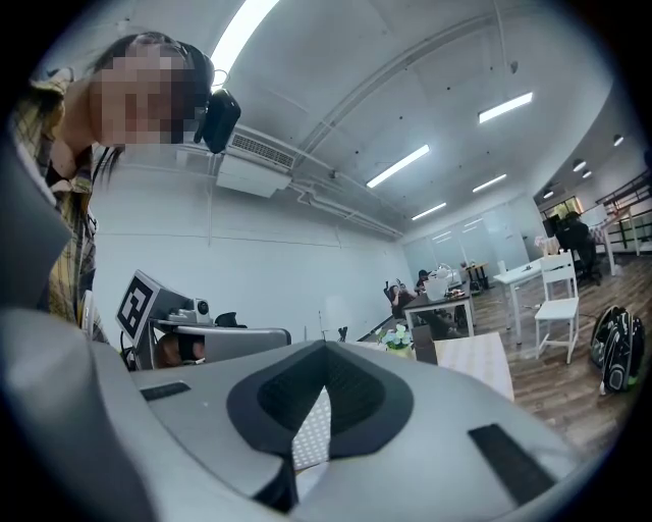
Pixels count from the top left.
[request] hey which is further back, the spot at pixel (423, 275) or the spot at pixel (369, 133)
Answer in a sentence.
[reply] The spot at pixel (423, 275) is the more distant one.
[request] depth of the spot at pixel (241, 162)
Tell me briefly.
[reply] Roughly 151 cm from the viewpoint.
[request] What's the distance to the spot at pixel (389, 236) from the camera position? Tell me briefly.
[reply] Roughly 553 cm from the viewpoint.
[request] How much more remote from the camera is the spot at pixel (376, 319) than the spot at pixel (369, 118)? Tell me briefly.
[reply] 149 cm.
